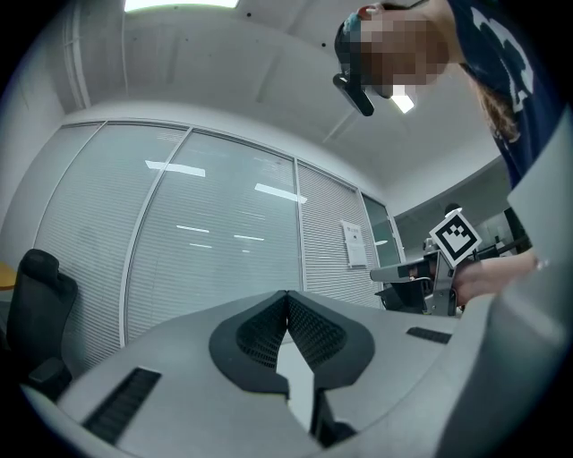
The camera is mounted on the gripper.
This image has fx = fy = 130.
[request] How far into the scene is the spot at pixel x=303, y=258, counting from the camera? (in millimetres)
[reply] 996 mm
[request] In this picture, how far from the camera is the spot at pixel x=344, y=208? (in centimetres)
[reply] 152.6 cm
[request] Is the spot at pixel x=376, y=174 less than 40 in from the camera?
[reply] no
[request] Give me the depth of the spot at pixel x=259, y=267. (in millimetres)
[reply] 833 mm
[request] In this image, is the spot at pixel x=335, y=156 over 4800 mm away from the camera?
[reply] no
